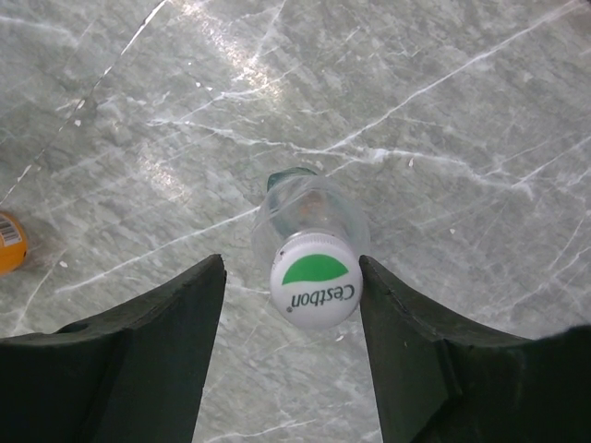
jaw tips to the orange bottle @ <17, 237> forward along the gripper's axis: 12.5 centimetres
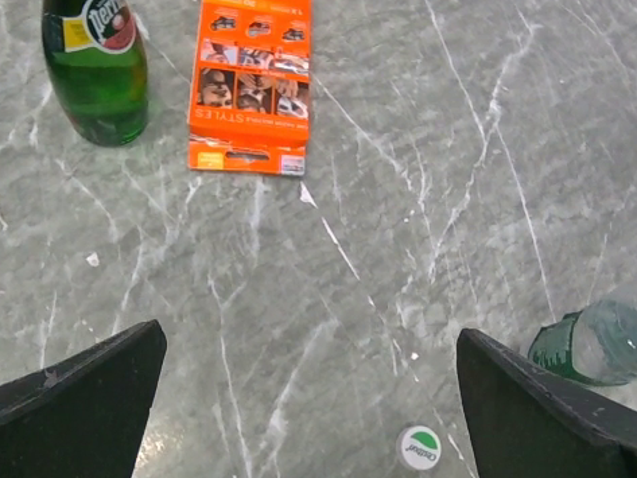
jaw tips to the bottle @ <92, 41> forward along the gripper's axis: 23.9 centimetres
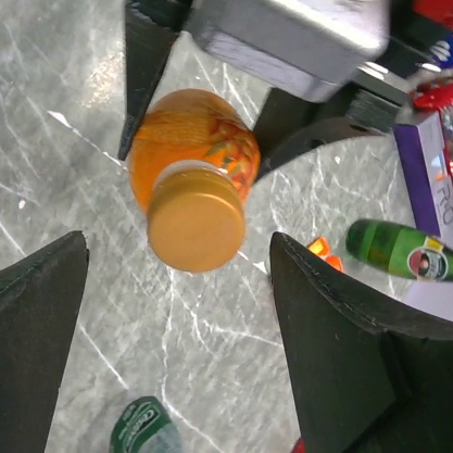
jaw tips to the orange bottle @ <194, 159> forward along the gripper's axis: 4.8 centimetres
